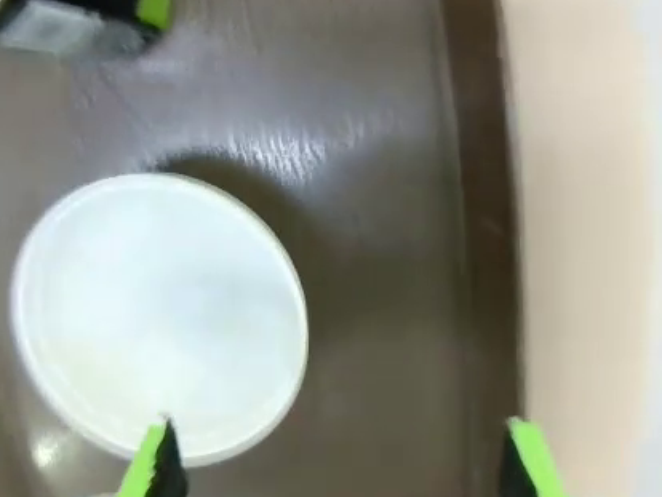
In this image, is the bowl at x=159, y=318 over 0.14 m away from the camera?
yes
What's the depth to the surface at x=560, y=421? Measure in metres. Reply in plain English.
The camera is 0.269 m from the surface at x=560, y=421.
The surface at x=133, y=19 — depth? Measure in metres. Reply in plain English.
That's 0.185 m.
